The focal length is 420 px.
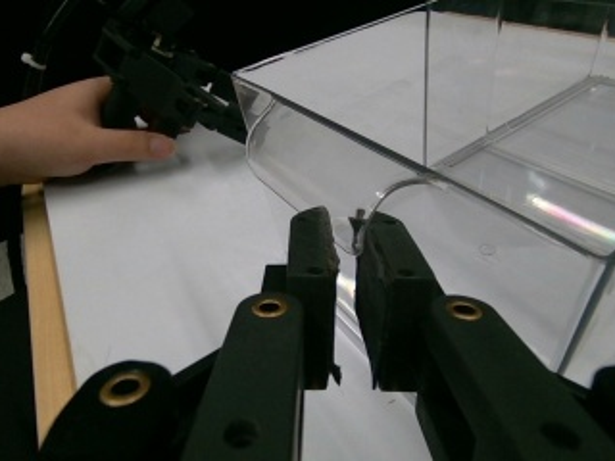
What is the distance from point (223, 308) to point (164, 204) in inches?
4.52

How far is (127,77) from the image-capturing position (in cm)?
28.2

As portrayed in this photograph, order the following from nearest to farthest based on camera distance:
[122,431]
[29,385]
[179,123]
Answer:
[122,431] < [29,385] < [179,123]

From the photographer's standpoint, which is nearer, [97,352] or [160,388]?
[160,388]

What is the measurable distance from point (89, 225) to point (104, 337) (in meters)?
0.11

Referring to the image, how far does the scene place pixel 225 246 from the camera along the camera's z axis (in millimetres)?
248

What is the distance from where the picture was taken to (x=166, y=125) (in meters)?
0.31

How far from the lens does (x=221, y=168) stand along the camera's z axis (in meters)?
0.32

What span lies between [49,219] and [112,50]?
0.13 metres

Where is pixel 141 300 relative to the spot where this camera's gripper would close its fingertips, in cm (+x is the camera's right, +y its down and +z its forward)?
(-9.9, 2.9, 11.2)

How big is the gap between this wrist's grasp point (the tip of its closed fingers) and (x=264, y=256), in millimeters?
129

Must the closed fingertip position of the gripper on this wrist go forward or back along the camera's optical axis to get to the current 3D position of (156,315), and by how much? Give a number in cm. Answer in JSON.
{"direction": "forward", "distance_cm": 10.2}

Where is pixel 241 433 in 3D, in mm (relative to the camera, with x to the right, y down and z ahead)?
(-8, 25, 50)

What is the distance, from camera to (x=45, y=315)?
0.827 feet

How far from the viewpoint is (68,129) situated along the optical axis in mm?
295

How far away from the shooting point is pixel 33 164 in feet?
0.98

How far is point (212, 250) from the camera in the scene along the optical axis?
24.8cm

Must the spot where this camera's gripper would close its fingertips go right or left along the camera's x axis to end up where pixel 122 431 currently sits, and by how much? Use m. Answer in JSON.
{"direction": "left", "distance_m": 0.032}

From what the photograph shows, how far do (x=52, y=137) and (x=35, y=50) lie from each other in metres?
0.08

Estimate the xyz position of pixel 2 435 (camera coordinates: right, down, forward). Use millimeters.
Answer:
(-164, 110, 223)

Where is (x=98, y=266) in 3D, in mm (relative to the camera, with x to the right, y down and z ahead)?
(-126, 22, 252)

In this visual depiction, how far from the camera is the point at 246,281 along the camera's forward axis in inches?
8.83

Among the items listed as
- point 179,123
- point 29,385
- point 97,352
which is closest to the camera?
point 97,352

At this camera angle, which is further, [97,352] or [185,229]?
[185,229]

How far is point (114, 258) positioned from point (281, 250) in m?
0.10

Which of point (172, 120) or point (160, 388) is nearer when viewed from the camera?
point (160, 388)
